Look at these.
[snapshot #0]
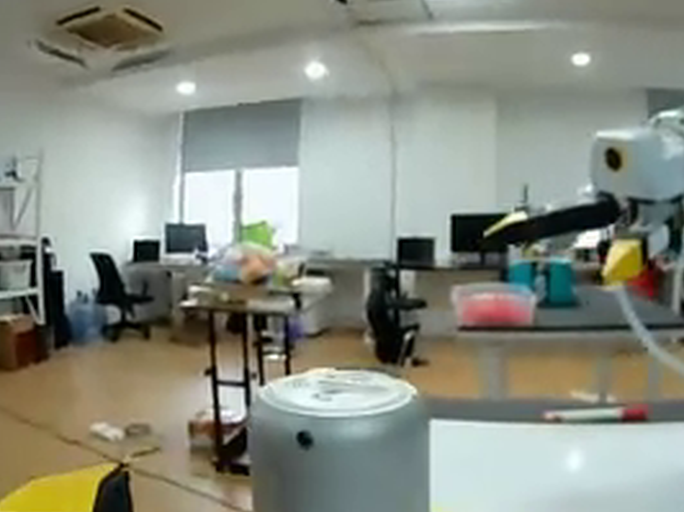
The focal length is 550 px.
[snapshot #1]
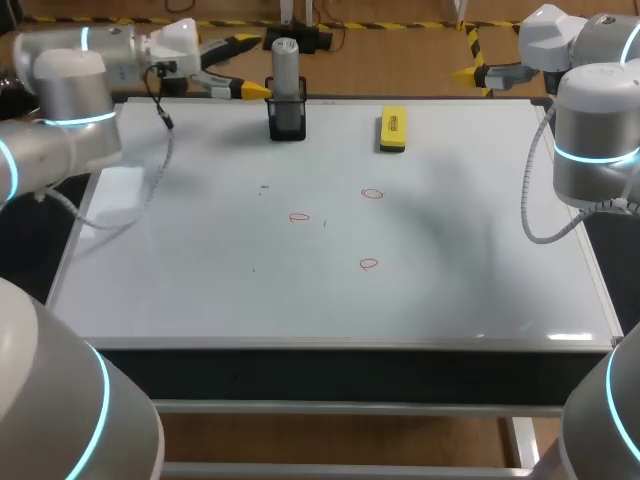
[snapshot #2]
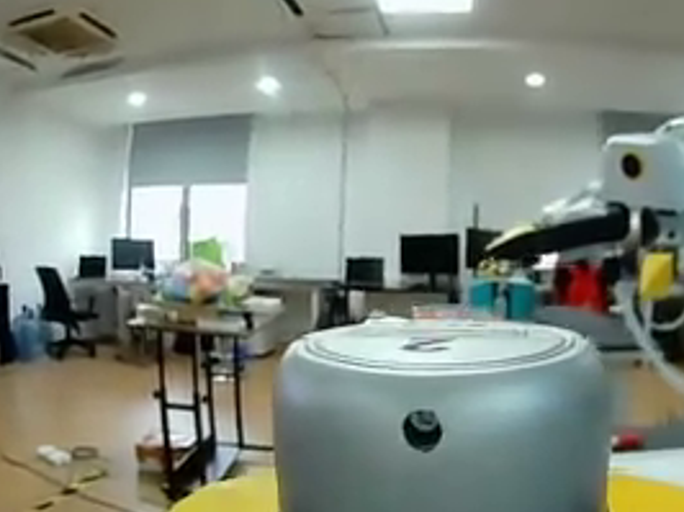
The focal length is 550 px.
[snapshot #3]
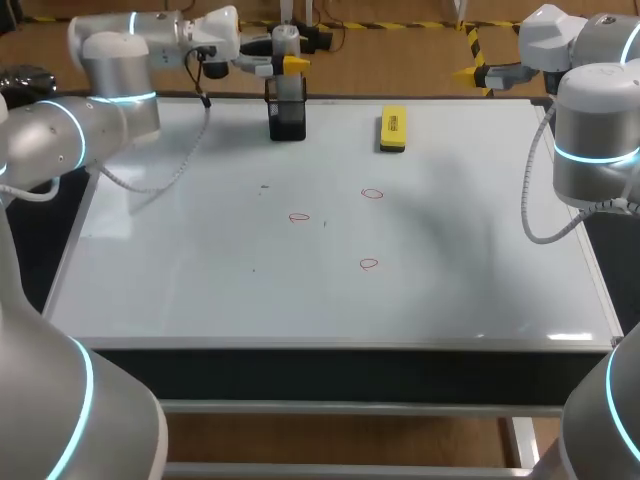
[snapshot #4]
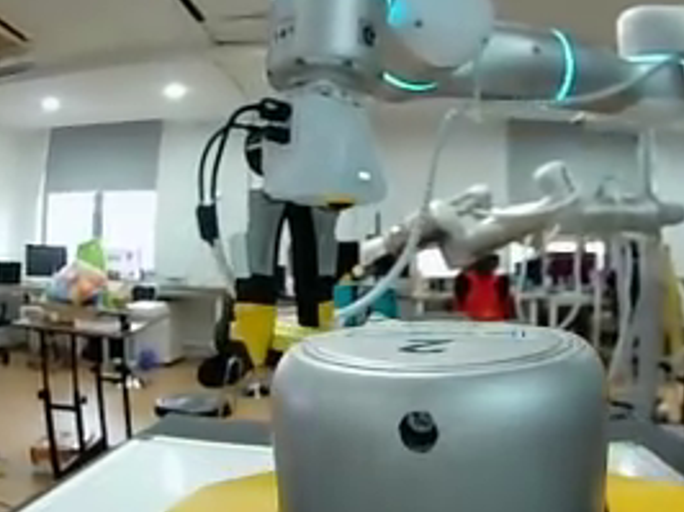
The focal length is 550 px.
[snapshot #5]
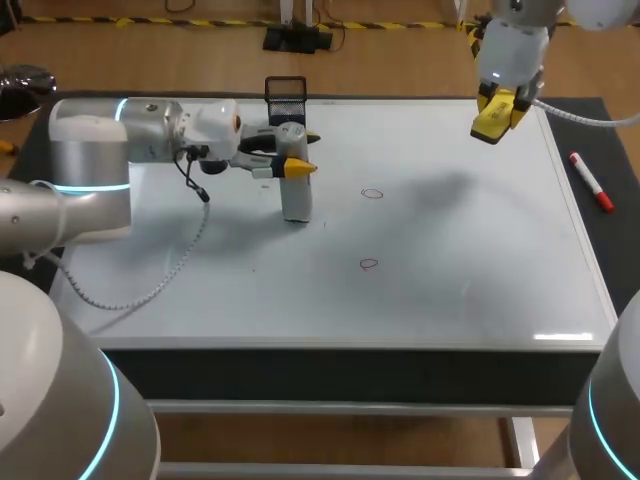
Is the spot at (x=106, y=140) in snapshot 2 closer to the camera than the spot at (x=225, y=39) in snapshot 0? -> no
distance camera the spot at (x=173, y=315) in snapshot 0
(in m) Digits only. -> 5.20
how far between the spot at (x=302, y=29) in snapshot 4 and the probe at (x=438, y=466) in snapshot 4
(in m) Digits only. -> 0.38
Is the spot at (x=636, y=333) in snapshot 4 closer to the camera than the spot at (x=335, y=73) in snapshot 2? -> yes
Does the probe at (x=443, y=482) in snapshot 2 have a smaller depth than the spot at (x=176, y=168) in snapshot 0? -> yes
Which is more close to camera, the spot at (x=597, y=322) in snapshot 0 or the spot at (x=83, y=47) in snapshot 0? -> spot at (x=597, y=322) in snapshot 0
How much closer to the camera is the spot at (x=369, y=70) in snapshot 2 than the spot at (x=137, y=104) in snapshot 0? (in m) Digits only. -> 0.99
